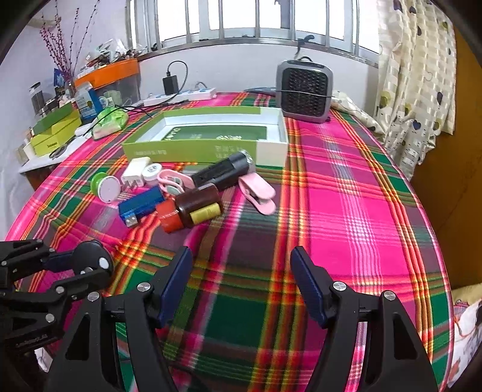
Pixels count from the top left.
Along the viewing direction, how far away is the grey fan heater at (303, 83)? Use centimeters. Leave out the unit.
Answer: 29.0
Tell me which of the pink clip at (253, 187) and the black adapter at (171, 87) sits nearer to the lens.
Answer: pink clip
